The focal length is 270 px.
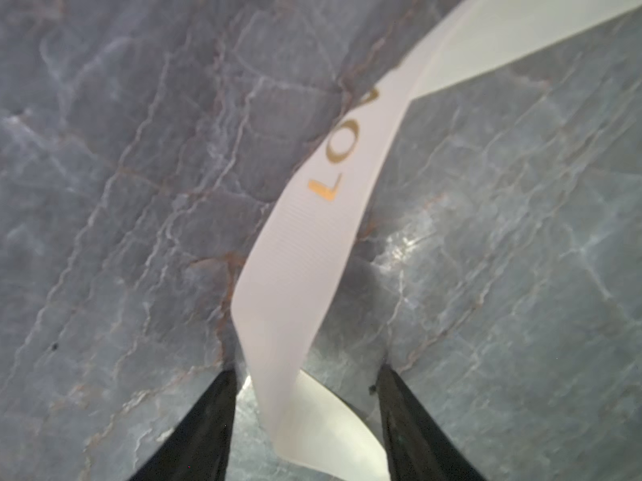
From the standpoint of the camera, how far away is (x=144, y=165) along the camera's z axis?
0.068 meters

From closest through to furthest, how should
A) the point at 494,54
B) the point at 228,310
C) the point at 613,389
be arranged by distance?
the point at 494,54
the point at 228,310
the point at 613,389

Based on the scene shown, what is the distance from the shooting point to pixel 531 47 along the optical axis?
6.5 cm

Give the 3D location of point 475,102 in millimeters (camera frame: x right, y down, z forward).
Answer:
(38, -32, 68)

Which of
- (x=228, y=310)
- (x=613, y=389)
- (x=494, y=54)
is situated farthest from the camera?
(x=613, y=389)

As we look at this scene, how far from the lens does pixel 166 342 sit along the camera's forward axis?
0.088m

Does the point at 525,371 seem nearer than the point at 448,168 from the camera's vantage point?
No

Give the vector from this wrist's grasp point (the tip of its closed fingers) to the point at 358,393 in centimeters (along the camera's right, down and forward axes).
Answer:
(1.9, 0.4, 0.4)

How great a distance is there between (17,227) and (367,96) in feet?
0.335

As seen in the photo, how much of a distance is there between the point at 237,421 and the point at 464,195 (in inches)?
4.18

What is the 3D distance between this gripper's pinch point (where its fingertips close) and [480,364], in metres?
0.061

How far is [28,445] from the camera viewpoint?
0.332 feet

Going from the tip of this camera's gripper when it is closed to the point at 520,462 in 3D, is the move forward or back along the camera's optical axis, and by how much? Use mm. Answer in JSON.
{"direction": "forward", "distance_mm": 21}

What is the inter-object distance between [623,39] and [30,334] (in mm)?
182

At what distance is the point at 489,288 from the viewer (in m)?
0.087

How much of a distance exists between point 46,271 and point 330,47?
0.100m

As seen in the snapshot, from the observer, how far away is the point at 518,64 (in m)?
0.066

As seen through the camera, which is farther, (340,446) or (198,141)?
(340,446)

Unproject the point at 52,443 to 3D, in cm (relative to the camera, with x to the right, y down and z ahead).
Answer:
(-10.5, 7.4, 10.2)

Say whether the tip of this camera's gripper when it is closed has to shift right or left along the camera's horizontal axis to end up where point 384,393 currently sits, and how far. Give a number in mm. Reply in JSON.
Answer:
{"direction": "right", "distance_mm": 27}

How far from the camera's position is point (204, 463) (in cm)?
7.1

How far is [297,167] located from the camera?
0.071 m

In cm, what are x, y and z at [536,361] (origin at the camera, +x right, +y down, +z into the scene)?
(7.4, 3.9, 9.8)

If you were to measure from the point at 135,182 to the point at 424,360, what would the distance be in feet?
0.340

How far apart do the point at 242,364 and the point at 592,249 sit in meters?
0.114

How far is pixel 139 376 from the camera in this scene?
92 mm

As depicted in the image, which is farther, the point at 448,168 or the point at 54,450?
the point at 54,450
